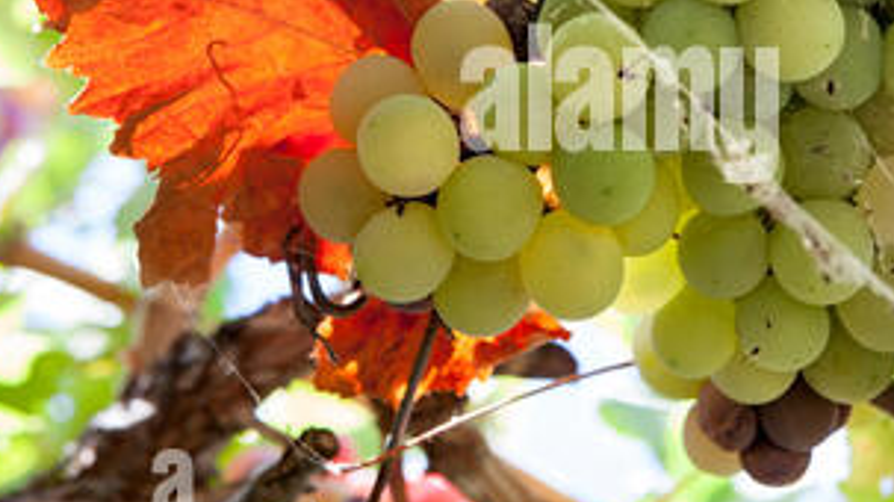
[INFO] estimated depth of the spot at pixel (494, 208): 29.2 cm
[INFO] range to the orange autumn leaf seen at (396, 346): 33.2 cm
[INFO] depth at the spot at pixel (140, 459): 44.6 cm
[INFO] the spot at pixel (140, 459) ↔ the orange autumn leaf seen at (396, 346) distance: 13.9 cm
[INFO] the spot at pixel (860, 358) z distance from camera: 31.5 cm
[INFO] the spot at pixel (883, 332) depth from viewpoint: 30.7 cm
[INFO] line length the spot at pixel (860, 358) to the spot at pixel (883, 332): 1.0 cm
